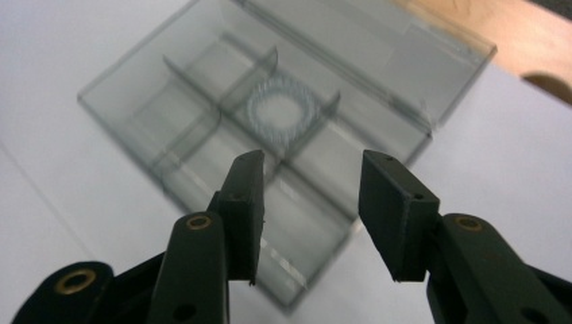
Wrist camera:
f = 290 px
Operator: what's the real distance the spot at pixel (x=425, y=24) to the spot at pixel (x=346, y=47)
(Unit: centimetres)
Robot: I'd say 7 centimetres.
Operator: How far is the spot at pixel (x=464, y=132) from where the picture was taken? (Unit: centimetres)
Robot: Its depth is about 21 centimetres.
Operator: What's the 3D distance the spot at pixel (x=445, y=74) to the spot at pixel (x=188, y=104)? (Unit: centimetres)
Robot: My estimate is 20 centimetres.
Operator: What distance is there between the spot at pixel (x=464, y=132) and the spot at pixel (x=426, y=112)? (Unit: centimetres)
Robot: ~3 centimetres
Operator: The spot at pixel (x=313, y=266) and the spot at pixel (x=425, y=24): which is further from the camera?
Robot: It would be the spot at pixel (x=425, y=24).
